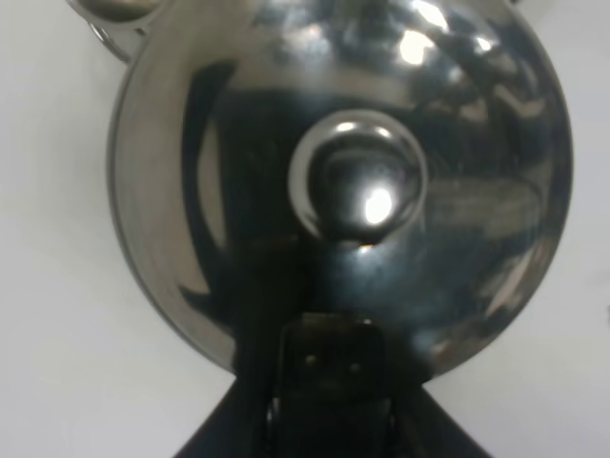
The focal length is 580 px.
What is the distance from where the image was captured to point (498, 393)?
221 millimetres

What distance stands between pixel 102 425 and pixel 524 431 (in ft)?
0.761

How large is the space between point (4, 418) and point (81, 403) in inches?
2.73

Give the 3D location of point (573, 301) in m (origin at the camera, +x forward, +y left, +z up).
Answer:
(0.203, -0.091, -0.024)

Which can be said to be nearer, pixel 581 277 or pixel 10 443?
pixel 581 277

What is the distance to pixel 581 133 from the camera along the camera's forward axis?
7.42 inches

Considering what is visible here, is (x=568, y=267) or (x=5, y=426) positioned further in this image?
(x=5, y=426)

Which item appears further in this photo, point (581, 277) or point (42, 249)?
point (42, 249)

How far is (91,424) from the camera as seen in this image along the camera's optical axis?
0.337 meters

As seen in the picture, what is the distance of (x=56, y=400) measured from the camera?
34.5cm

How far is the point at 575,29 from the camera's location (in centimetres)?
18.3

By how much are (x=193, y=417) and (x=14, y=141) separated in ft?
0.565

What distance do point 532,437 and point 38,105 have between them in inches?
10.70

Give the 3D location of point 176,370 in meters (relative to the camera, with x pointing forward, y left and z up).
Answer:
(0.297, 0.068, -0.070)

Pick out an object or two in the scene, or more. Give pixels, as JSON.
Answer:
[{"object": "round lid knob", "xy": [357, 176]}]

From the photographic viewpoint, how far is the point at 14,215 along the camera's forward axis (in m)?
0.323

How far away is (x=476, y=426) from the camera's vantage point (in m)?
0.229

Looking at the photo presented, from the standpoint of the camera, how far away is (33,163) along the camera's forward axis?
0.306 metres
